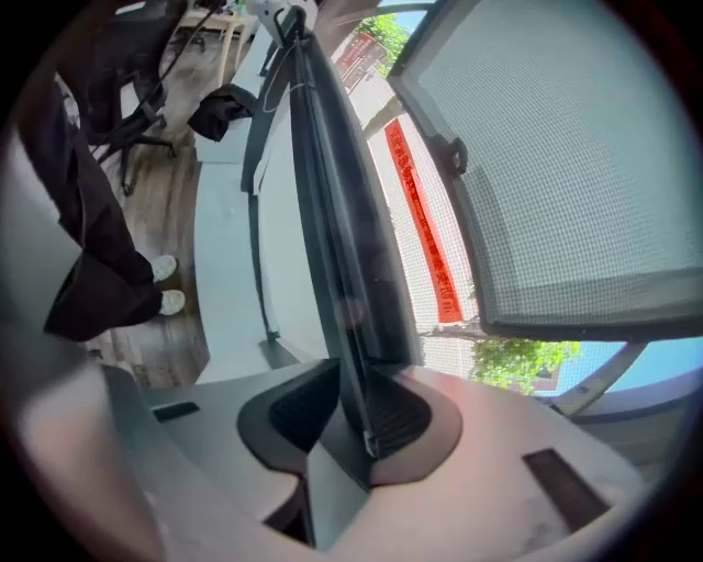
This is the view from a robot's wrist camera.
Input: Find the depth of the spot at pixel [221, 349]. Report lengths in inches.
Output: 25.9
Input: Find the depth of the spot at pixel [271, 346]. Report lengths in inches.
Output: 27.7
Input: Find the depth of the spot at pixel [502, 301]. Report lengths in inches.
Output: 10.7
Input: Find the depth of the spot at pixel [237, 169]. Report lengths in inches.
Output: 31.5
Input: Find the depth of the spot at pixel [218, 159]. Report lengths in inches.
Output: 27.6
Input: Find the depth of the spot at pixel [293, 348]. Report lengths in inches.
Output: 23.6
